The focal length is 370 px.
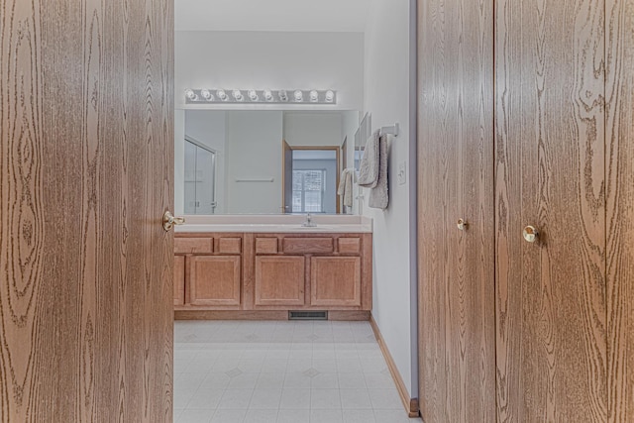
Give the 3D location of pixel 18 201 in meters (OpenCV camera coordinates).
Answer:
(-0.48, -0.02, 0.59)

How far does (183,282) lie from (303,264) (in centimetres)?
97

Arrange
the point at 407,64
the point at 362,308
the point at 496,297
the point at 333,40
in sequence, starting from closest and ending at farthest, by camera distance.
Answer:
the point at 496,297, the point at 407,64, the point at 362,308, the point at 333,40

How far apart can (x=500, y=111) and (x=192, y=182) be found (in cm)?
301

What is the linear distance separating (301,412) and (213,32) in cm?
326

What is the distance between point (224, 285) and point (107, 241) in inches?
85.5

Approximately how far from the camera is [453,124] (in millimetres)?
1212

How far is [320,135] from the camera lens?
348 centimetres

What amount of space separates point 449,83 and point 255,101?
2.53m

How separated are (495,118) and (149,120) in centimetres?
96

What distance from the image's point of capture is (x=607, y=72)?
0.56 meters

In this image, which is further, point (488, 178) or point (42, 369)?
point (488, 178)

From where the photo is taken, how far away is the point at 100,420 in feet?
2.75

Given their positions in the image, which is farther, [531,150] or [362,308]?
[362,308]

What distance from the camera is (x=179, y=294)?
9.57ft

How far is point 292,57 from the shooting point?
3.47 meters

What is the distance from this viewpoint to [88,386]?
2.59ft

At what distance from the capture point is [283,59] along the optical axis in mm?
3473

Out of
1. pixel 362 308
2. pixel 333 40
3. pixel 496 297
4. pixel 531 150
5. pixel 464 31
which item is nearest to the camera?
pixel 531 150

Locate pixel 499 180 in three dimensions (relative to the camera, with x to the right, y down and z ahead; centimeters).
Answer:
(45, -8, 90)

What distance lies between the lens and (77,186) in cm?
75

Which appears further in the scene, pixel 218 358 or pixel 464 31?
pixel 218 358

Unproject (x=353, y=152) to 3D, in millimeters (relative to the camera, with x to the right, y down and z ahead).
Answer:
(333, -548, 3369)
